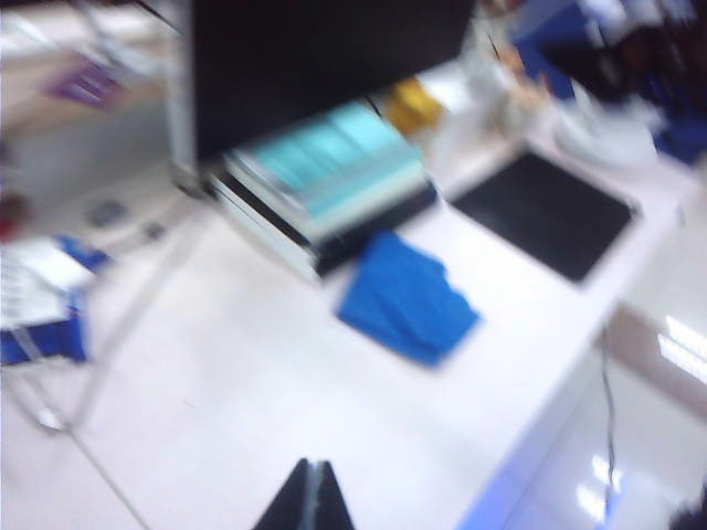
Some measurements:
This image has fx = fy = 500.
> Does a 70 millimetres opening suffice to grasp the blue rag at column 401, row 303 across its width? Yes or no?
No
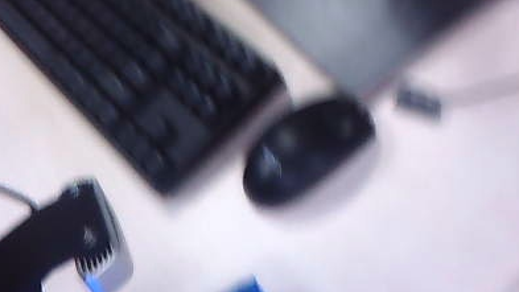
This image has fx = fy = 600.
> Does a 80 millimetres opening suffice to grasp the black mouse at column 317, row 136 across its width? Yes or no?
Yes
